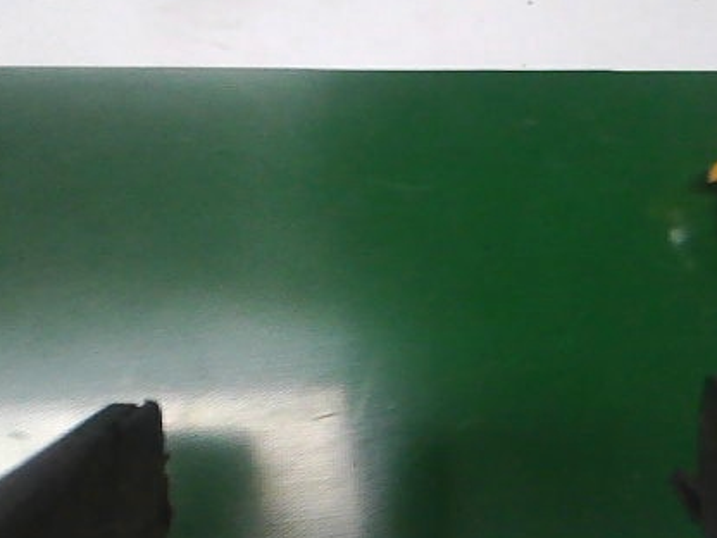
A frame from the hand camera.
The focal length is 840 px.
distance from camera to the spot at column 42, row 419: 22cm
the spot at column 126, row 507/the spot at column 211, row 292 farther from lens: the spot at column 211, row 292
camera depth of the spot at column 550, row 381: 25cm
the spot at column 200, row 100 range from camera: 25cm
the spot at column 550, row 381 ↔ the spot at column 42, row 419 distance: 14cm
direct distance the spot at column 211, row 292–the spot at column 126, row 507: 14cm
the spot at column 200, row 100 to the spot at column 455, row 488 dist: 13cm
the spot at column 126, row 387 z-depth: 23cm
